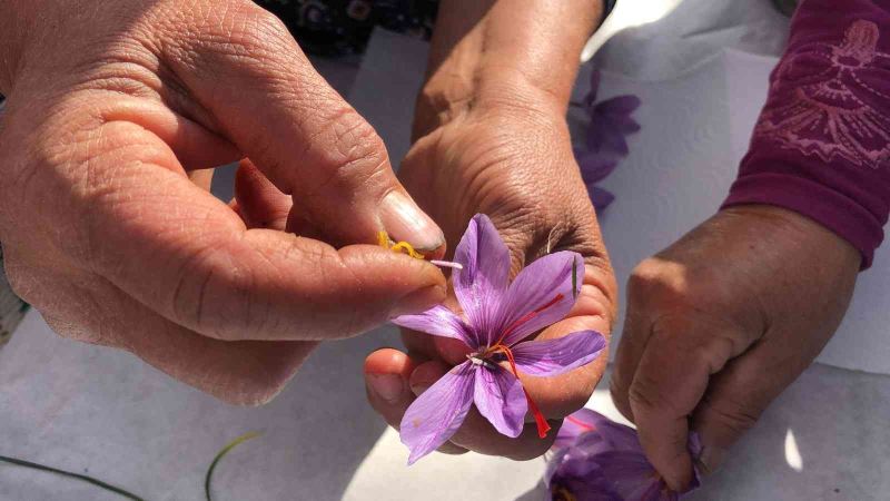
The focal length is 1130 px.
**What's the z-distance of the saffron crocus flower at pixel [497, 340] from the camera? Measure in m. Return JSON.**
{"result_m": 0.287}

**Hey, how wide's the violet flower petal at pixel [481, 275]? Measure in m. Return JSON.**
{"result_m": 0.014}

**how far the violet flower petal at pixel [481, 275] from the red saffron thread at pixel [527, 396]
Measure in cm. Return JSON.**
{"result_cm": 3.5}

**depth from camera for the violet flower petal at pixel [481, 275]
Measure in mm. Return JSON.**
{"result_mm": 274}

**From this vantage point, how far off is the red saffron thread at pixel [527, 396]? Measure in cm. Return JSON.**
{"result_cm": 28.5}

